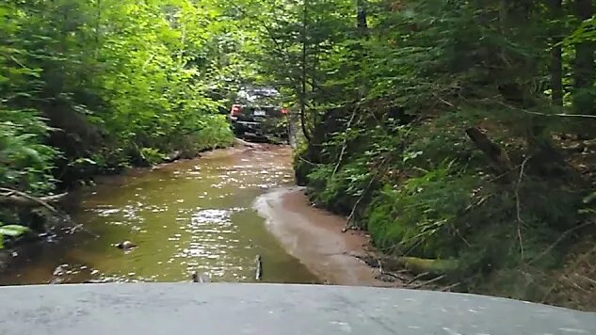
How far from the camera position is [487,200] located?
6888 millimetres

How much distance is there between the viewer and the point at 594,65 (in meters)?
6.78

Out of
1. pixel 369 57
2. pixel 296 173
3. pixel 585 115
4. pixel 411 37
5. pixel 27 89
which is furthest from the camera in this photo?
pixel 296 173

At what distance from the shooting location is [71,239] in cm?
1061

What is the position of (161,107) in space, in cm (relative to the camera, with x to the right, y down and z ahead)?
(-339, -148, 1792)

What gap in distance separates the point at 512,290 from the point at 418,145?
6.24ft

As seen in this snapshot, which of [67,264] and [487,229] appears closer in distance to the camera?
[487,229]

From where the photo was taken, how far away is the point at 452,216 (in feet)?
23.0

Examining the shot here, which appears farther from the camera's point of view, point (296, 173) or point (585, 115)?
point (296, 173)

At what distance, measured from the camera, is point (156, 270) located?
9.05 meters

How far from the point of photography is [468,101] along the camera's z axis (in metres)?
6.66

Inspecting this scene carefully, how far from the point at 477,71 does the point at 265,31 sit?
731 cm

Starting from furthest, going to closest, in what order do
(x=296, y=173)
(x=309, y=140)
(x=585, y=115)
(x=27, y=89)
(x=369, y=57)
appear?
(x=296, y=173) → (x=309, y=140) → (x=27, y=89) → (x=369, y=57) → (x=585, y=115)

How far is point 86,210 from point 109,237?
219 centimetres

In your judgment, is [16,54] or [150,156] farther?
[150,156]

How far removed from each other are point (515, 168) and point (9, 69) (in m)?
5.39

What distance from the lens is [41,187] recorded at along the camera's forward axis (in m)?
7.69

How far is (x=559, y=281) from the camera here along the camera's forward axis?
17.8 feet

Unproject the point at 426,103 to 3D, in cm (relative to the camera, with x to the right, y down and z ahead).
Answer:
(123, -62, 715)

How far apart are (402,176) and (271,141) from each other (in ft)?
65.2

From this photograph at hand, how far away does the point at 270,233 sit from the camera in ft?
37.6

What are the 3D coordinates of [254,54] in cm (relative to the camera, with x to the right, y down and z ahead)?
(-87, -228, 1458)

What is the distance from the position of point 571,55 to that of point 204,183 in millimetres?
11387
